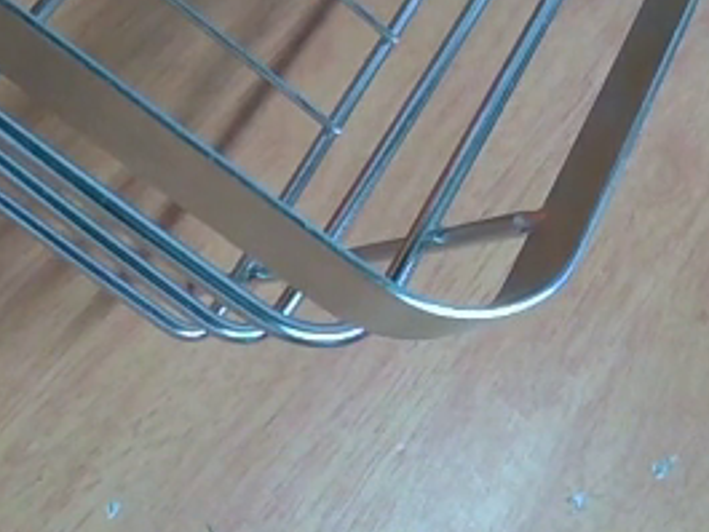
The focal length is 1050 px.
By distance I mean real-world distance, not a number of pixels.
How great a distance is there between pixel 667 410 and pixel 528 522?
0.185 ft

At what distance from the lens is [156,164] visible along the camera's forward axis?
12.1cm

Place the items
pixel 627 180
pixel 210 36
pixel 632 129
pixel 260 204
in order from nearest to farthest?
1. pixel 260 204
2. pixel 632 129
3. pixel 210 36
4. pixel 627 180

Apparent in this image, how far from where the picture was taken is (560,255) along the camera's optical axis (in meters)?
0.137

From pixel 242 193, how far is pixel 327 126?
12.6 cm

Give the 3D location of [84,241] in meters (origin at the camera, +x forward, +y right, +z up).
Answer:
(0.220, -0.058, 0.005)

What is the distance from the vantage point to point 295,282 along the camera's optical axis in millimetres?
129

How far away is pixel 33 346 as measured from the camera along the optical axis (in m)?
0.211

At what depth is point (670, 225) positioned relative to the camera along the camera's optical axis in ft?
1.002

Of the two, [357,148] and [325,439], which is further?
[357,148]

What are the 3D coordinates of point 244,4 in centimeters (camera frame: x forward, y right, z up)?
(25.5, -2.7, 6.4)

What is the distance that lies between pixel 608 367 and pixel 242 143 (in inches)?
4.52

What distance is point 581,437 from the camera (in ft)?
0.893

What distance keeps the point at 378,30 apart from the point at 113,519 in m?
0.134

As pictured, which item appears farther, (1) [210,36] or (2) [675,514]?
(2) [675,514]

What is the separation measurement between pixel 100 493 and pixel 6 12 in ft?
0.416

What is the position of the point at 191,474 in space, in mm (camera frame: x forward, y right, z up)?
(221, -35, -44)

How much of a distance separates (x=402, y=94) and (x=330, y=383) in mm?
79

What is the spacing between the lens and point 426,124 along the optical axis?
272 mm

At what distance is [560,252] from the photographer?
137 millimetres

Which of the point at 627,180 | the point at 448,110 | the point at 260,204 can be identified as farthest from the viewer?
the point at 627,180

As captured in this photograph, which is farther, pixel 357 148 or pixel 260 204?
pixel 357 148

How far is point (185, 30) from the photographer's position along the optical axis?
0.245 m
